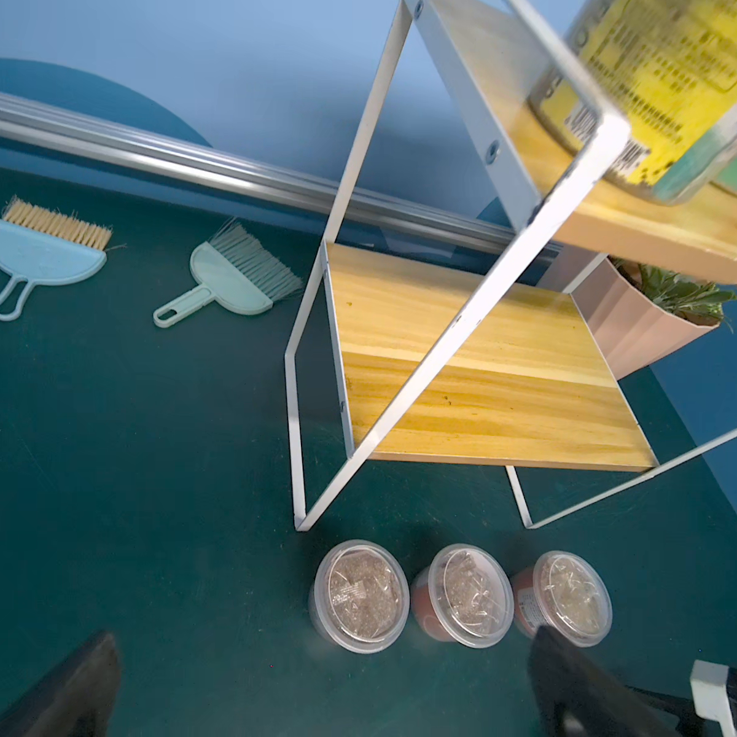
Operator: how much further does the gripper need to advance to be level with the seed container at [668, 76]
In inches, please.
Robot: 4.0 in
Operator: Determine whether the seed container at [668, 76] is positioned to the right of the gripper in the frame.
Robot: yep
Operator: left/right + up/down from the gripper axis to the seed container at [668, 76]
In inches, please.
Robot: right: 4.4 in, then up: 4.5 in
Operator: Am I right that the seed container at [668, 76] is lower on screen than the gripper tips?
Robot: nope
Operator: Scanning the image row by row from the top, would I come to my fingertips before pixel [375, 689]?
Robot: yep
